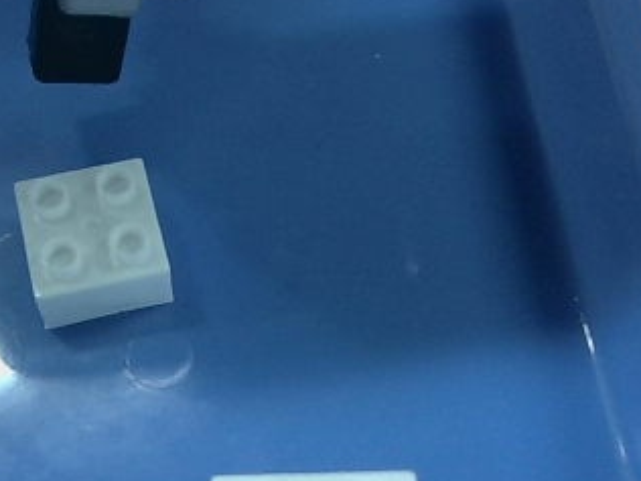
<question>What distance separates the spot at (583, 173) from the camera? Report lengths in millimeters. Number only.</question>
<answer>254</answer>
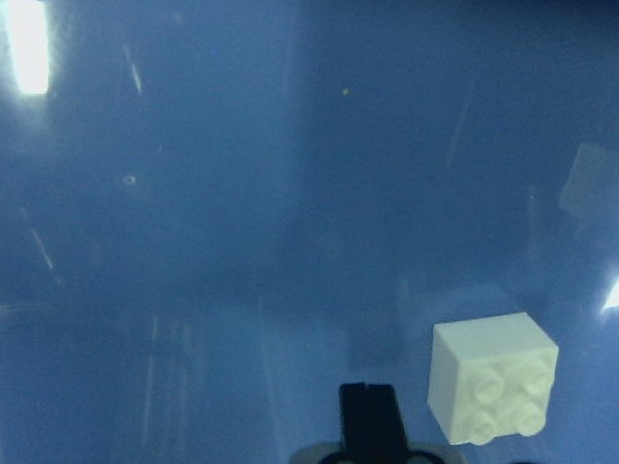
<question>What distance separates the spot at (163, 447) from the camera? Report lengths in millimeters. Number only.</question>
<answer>175</answer>
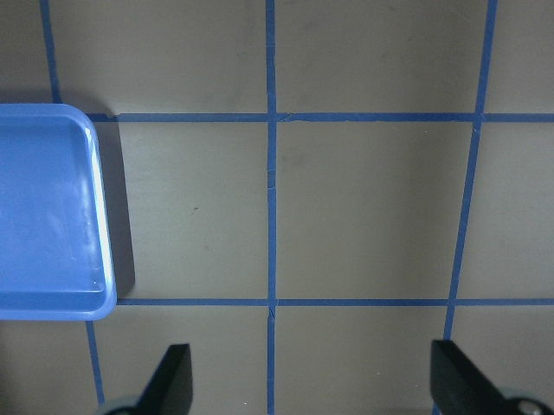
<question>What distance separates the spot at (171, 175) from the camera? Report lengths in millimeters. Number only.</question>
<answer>484</answer>
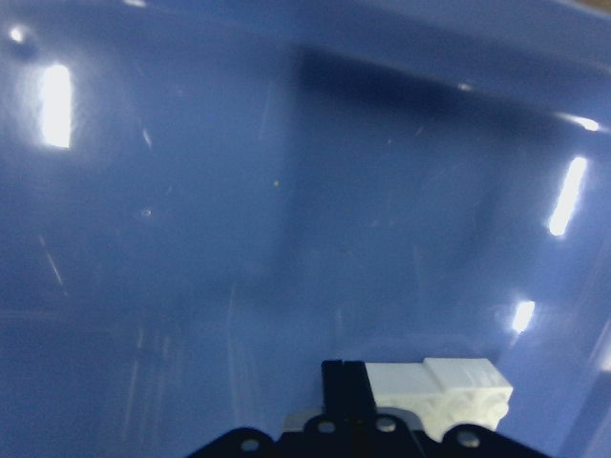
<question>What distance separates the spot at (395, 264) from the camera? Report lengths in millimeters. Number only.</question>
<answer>166</answer>
